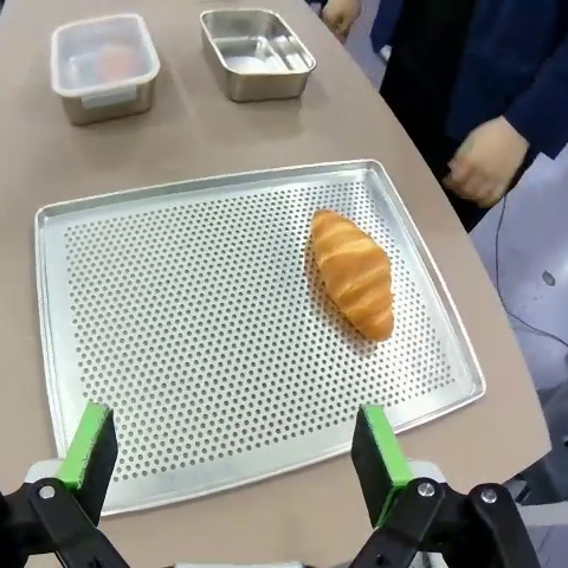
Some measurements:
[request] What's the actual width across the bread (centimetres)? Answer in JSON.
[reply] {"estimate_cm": 6.8}
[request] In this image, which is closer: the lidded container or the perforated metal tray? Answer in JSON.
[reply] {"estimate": "perforated metal tray"}
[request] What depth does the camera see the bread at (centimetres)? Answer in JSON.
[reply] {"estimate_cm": 38.2}
